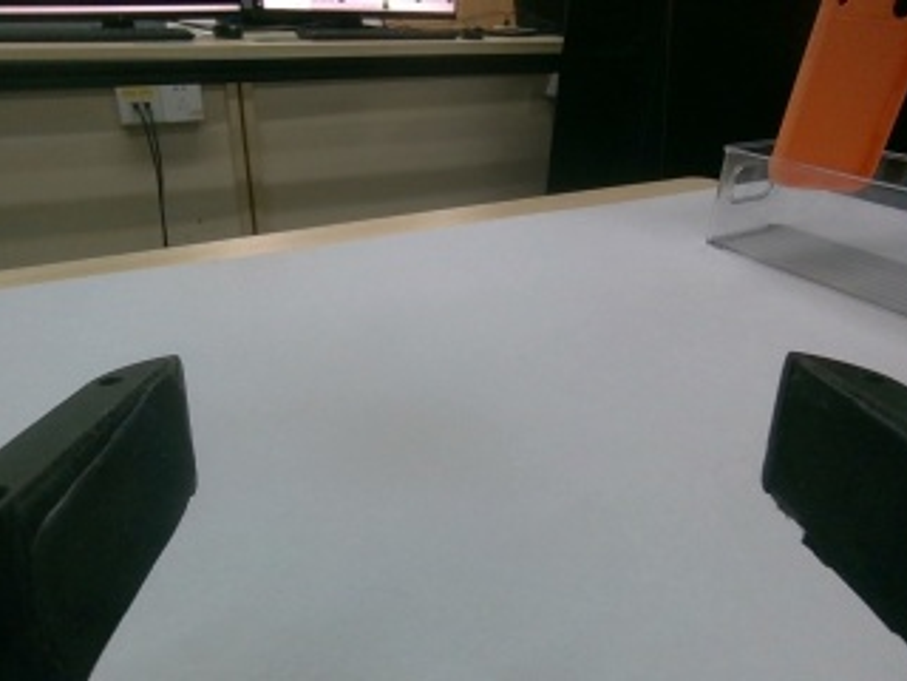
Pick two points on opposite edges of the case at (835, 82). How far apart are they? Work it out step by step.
Real span ≈ 6.5 cm
Endpoints: (800, 70), (899, 104)
Span in the image = √((899 − 800)² + (104 − 70)²) = 105 px
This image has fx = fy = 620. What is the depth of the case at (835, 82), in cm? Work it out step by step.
Depth = focal length × real span / span in the image = 620 × 6.5 / 105 = 38.4 cm
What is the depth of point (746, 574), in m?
0.197
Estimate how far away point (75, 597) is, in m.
0.064
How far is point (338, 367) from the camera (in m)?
0.304
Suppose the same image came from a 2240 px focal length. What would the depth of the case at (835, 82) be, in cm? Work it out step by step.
Depth = focal length × real span / span in the image = 2240 × 6.5 / 105 = 138.7 cm
